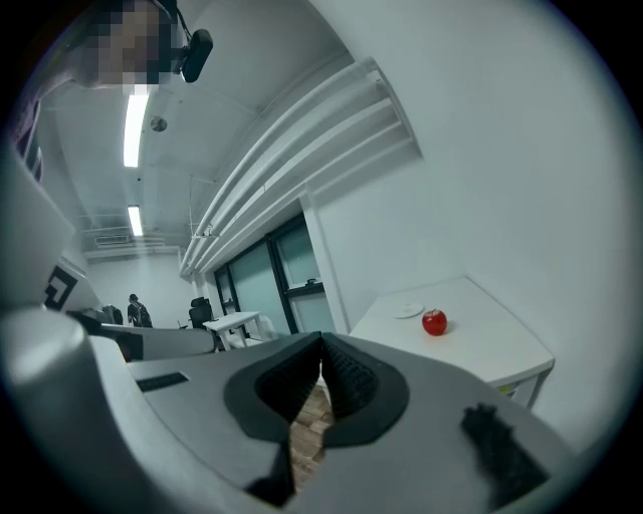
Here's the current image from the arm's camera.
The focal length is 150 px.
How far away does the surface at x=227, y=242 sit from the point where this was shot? roughly 94.8 inches
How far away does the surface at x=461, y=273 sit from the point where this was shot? roughly 28.7 inches
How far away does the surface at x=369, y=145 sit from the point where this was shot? roughly 38.4 inches
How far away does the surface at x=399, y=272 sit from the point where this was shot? roughly 37.7 inches
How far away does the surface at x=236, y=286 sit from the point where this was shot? roughly 118.8 inches
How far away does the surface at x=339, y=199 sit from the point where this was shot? roughly 46.2 inches
